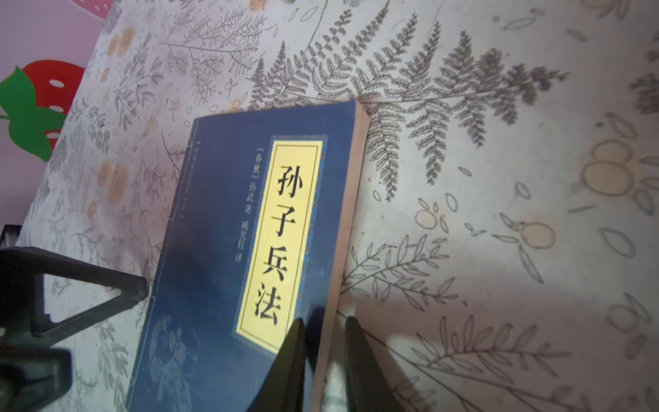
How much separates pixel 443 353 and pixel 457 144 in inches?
2.88

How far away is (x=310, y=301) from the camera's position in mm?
101

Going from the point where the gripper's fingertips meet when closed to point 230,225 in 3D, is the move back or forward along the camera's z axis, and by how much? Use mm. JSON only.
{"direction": "forward", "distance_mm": 40}

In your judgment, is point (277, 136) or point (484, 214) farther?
point (277, 136)

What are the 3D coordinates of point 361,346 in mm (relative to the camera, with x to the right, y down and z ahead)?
(12, 45, 76)

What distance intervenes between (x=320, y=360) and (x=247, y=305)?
0.045 m

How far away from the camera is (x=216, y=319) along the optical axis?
12.6 cm

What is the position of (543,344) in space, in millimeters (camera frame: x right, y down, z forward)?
(67, 41, 71)

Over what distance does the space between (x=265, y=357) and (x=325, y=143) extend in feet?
0.328

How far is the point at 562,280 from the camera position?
0.071m

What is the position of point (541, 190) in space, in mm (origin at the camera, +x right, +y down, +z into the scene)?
(72, -3, 77)

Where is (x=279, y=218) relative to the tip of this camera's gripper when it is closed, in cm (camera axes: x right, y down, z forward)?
(-2.2, -4.2, 2.3)

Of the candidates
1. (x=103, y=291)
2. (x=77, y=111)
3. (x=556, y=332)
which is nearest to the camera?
(x=556, y=332)

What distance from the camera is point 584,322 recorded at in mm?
67

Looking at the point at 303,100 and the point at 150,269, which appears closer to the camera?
the point at 303,100

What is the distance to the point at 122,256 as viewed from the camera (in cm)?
20.0

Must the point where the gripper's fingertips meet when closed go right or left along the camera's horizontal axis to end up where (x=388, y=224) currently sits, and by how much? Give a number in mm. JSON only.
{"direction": "right", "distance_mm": 28}

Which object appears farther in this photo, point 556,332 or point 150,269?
point 150,269

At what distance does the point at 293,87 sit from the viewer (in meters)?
0.138

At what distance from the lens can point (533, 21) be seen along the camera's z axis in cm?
8.6

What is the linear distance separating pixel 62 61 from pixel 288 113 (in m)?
0.492

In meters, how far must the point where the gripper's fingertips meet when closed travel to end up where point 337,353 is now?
0.013

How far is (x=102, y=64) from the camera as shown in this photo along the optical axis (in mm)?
312

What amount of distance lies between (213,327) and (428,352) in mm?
108

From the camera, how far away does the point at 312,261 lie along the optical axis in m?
0.105

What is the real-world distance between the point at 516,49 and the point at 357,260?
0.324 ft

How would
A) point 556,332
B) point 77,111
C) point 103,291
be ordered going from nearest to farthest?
point 556,332 → point 103,291 → point 77,111
